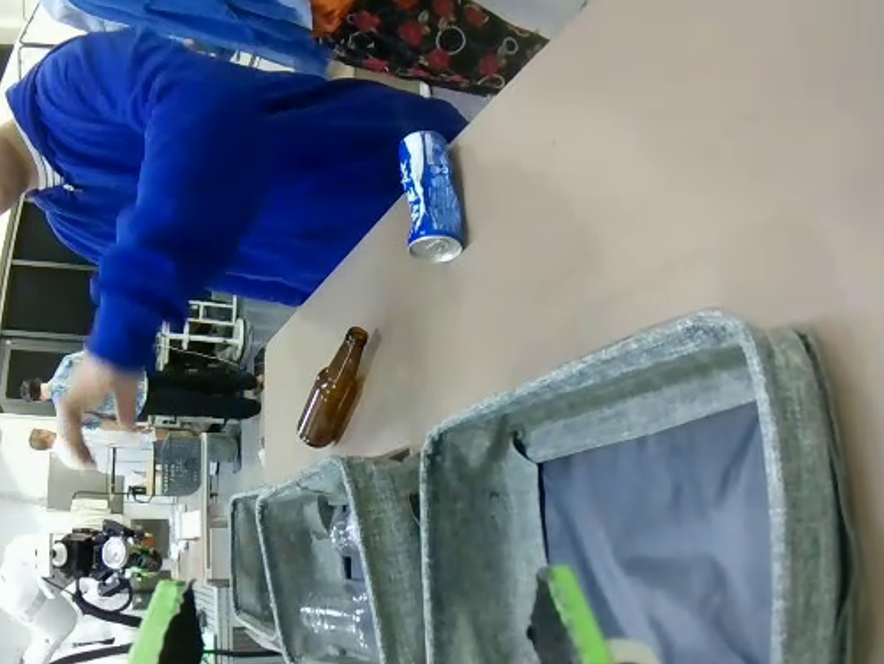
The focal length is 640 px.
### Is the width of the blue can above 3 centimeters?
yes

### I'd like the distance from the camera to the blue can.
58.7 centimeters

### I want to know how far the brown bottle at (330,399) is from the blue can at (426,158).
34.3 centimeters

